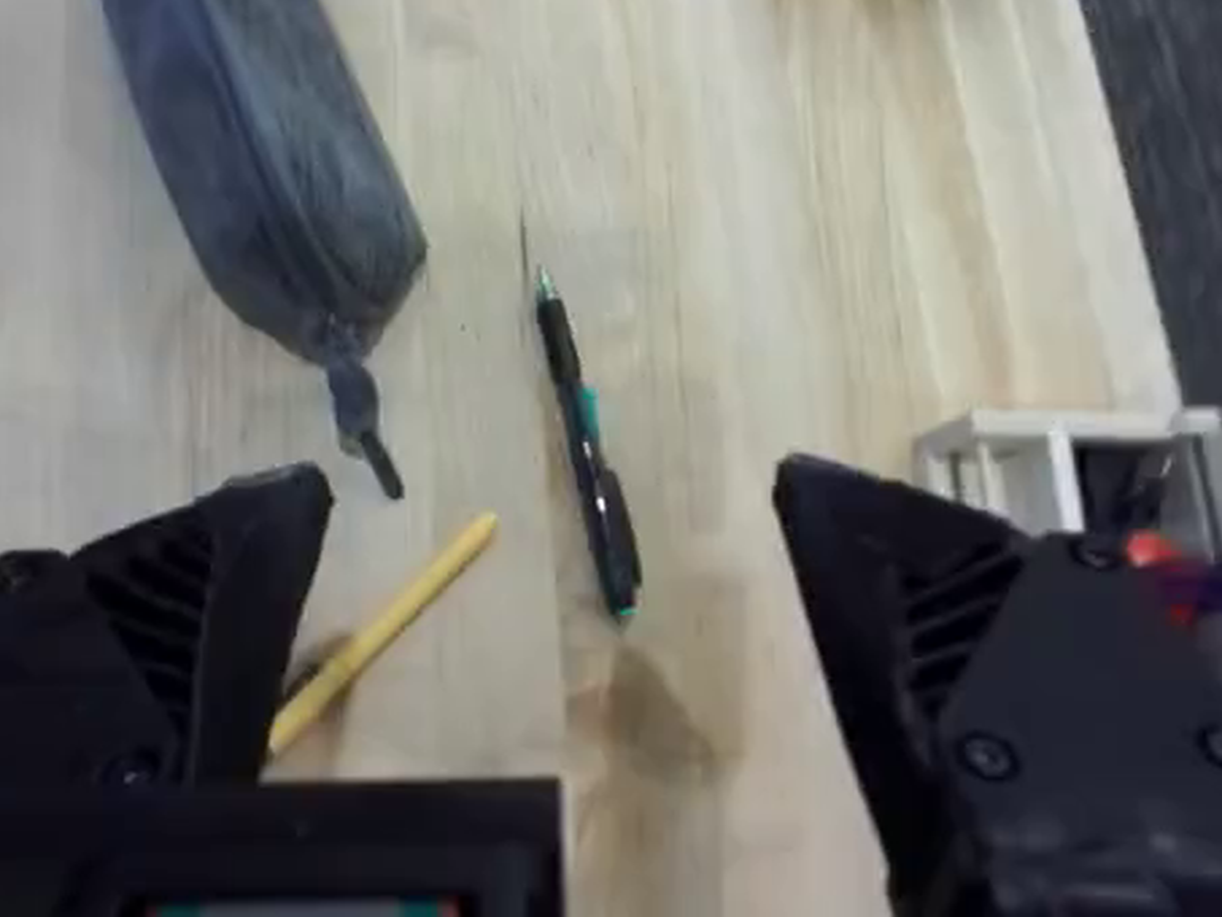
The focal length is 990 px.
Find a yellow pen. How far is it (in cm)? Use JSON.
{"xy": [389, 618], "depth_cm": 35.7}
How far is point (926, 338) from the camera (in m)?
0.449
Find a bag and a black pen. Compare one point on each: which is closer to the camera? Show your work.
Bag: at (268, 133), depth ≈ 31.3 cm
Black pen: at (589, 459), depth ≈ 38.8 cm
Compare the depths: 31.3 < 38.8
Closer: bag
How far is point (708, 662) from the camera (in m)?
0.386
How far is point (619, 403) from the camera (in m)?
0.407
